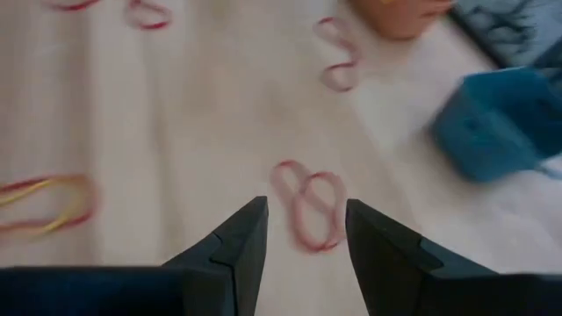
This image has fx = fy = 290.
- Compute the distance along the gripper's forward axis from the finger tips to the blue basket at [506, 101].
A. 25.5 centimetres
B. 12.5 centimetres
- A
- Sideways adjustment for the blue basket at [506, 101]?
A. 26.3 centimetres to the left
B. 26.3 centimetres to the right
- B
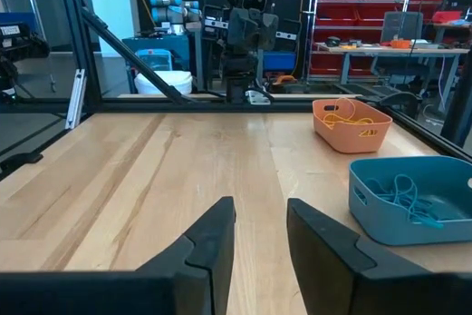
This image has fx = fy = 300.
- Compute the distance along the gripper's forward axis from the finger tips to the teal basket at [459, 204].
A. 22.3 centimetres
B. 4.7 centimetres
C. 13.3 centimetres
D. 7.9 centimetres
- A
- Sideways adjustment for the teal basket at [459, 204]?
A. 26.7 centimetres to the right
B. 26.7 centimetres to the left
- A
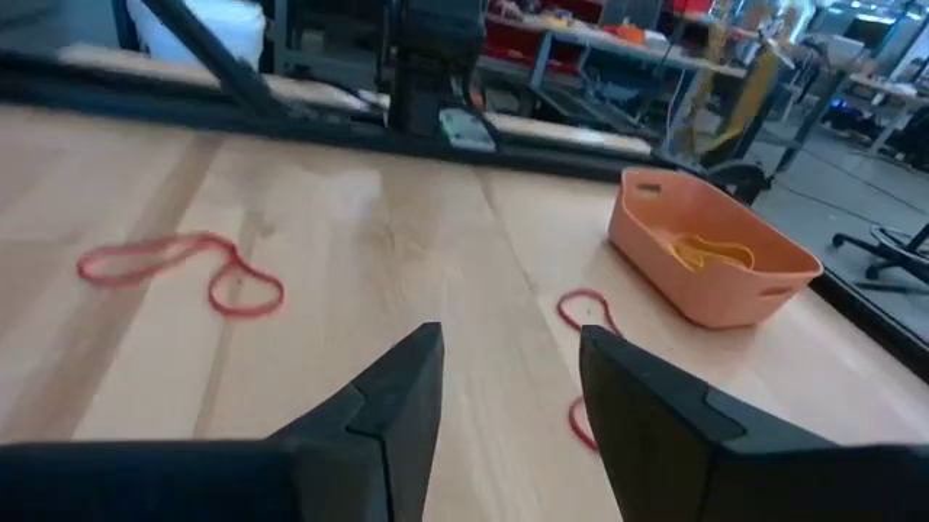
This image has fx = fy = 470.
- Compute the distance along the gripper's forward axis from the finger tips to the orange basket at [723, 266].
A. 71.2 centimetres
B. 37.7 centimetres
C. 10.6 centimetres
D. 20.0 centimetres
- D
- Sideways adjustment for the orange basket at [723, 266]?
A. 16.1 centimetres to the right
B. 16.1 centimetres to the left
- A
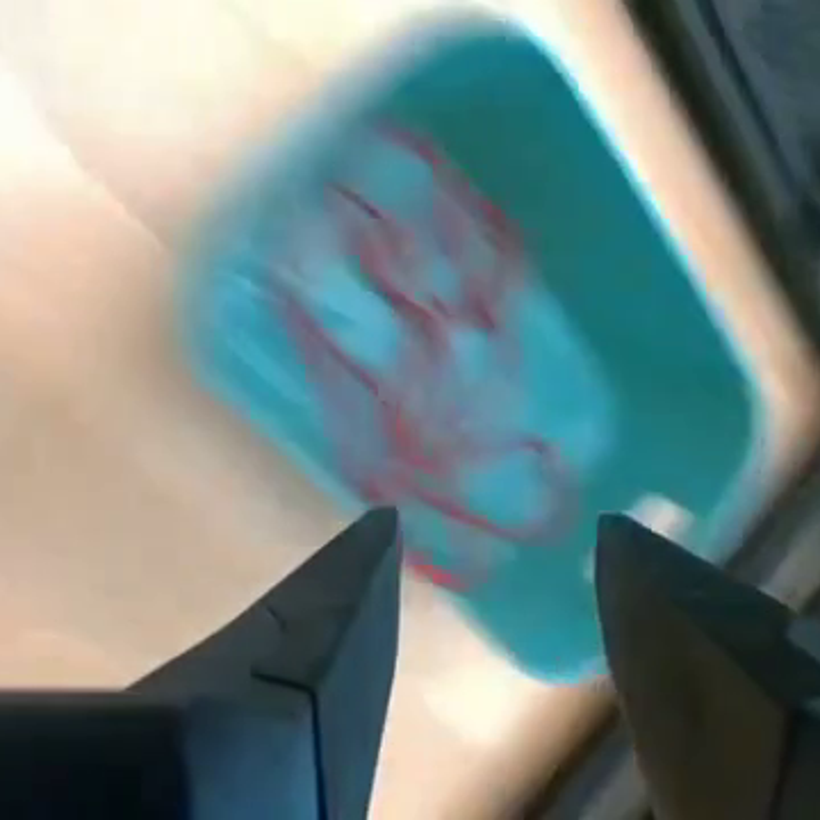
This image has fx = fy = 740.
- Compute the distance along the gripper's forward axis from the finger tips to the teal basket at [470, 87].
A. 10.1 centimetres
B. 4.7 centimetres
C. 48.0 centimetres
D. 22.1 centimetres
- A
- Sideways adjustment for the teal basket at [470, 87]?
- 0.3 centimetres to the left
